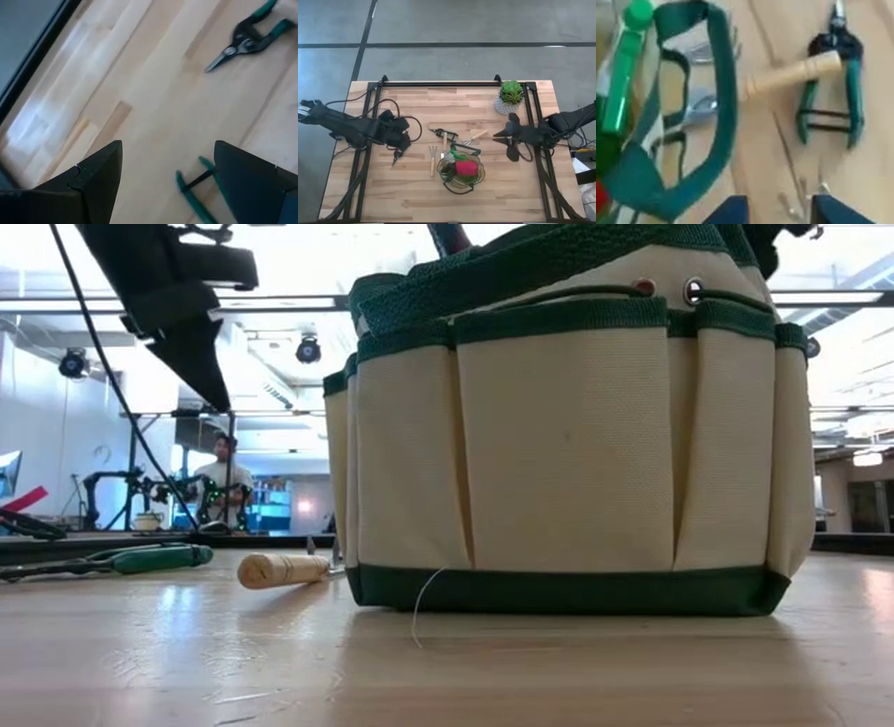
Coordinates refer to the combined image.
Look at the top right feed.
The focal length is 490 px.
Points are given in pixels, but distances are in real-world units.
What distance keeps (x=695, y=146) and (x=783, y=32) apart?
0.14 metres

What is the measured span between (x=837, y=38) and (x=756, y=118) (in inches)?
4.08

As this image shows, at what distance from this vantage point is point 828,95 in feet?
1.34

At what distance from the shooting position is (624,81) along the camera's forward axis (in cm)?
26.7

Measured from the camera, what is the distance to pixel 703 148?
1.279 ft

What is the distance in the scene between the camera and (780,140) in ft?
1.27

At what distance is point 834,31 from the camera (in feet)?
1.45

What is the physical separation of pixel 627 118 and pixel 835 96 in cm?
19.9

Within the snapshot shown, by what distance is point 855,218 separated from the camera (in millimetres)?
90

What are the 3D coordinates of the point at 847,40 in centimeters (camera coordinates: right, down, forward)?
(8.9, -6.2, 43.3)

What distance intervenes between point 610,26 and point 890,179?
0.22m

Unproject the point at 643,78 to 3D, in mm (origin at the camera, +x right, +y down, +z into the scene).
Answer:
(-56, -18, 275)

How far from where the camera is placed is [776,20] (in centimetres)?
46.5

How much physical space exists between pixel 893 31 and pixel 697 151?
0.680 ft

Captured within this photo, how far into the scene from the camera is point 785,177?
0.37 metres

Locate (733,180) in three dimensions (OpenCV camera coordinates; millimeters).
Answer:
(-9, 52, 372)

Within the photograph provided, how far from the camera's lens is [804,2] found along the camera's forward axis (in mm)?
477
